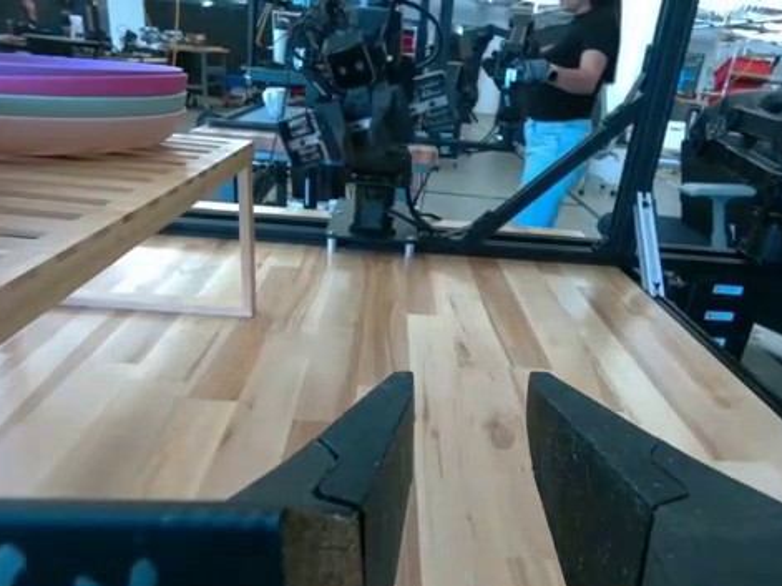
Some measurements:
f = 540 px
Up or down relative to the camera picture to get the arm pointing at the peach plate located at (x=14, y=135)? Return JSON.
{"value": "up"}
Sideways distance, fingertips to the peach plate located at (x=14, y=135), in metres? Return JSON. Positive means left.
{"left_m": 0.248}
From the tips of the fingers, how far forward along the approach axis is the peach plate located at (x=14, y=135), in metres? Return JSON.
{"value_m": 0.221}
